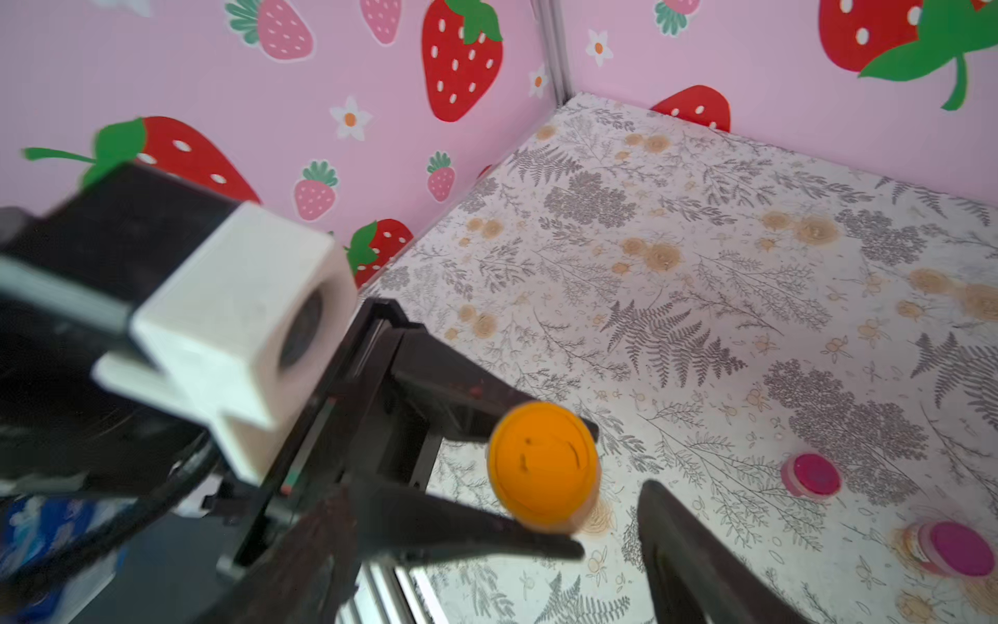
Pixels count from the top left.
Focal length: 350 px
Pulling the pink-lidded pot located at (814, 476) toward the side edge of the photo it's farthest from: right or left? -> left
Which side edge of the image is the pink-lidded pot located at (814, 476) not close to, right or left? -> left
